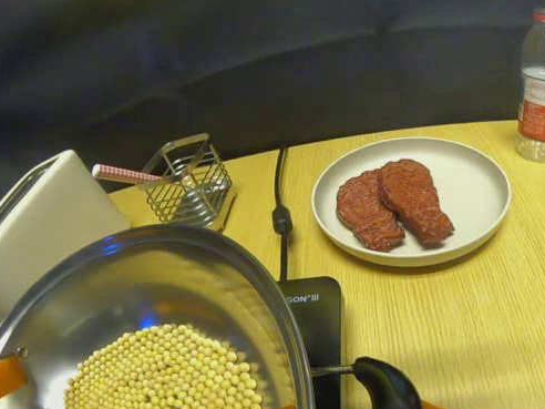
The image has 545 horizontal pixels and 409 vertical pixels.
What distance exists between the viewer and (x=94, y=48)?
0.454 metres

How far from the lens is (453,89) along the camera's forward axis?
1.498 feet

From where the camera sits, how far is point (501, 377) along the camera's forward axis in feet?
0.603

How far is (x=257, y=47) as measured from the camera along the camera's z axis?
461 mm

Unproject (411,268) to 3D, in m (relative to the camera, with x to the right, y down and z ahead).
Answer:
(0.125, 0.064, 0.298)

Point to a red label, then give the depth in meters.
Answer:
[542, 123], 0.324 meters

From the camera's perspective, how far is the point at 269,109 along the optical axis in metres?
0.524

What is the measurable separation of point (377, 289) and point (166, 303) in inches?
7.03

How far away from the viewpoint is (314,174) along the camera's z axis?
46.7cm

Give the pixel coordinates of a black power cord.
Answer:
(279, 211)

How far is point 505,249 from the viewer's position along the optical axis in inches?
10.82

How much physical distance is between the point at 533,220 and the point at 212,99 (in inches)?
18.31

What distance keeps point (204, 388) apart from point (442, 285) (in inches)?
8.46

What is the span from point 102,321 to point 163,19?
0.445 m

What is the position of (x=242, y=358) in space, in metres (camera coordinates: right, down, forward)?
(-0.022, 0.105, 0.199)

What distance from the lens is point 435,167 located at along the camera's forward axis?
0.390 meters

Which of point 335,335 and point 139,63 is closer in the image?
point 335,335

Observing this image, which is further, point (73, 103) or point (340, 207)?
point (73, 103)

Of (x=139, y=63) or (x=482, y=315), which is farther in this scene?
(x=139, y=63)

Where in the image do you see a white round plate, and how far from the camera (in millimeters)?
(480, 188), 339 millimeters
